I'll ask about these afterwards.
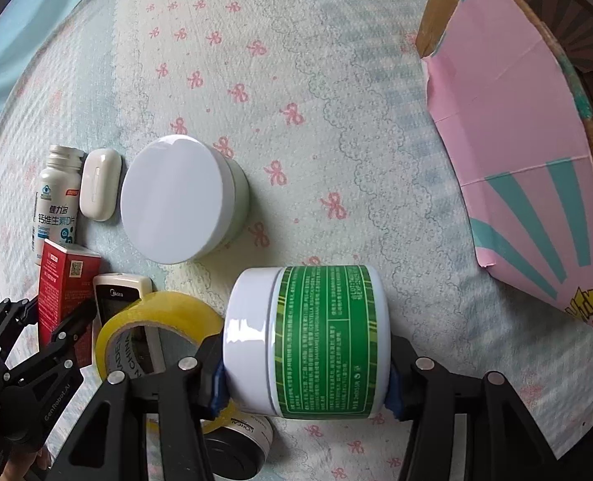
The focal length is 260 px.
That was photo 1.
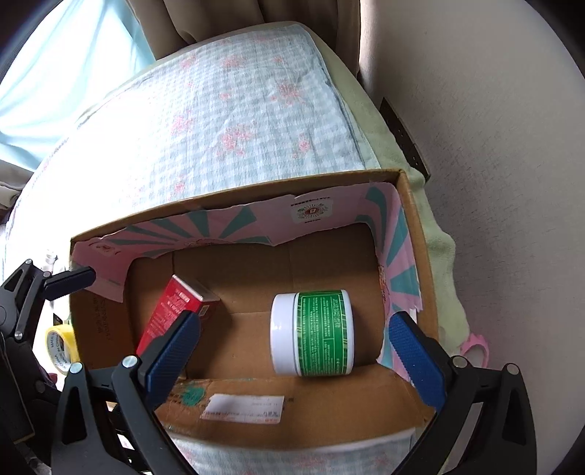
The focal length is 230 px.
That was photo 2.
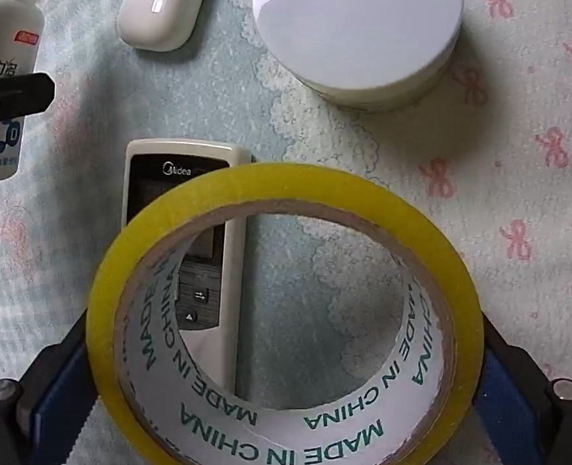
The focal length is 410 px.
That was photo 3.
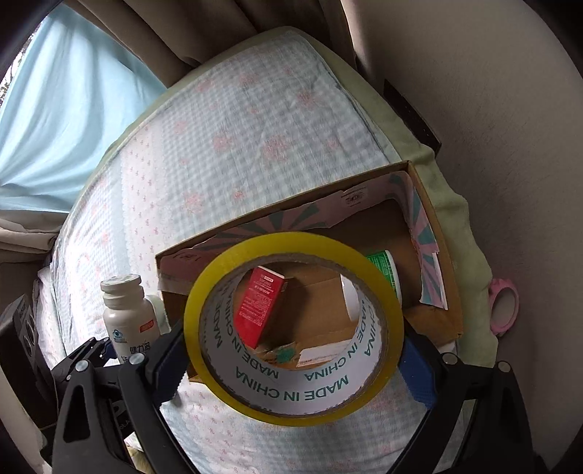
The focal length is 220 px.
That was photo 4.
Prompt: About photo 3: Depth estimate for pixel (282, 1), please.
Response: ~0.114 m

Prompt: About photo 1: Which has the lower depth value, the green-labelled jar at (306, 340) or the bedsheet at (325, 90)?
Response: the green-labelled jar

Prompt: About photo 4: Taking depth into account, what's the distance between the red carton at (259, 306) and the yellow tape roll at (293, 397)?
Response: ~0.170 m

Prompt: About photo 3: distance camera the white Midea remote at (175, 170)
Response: ~0.163 m

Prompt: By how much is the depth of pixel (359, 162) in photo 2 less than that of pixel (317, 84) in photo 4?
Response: 0.079 m

